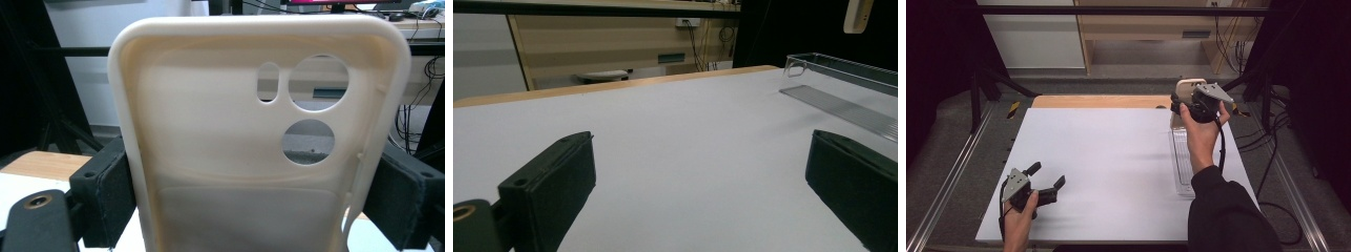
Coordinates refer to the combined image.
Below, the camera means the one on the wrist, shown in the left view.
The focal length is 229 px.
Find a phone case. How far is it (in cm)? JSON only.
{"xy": [226, 158], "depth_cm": 7.6}
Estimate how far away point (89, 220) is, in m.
0.064
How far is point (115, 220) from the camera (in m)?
0.069
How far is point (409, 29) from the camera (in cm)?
102.4
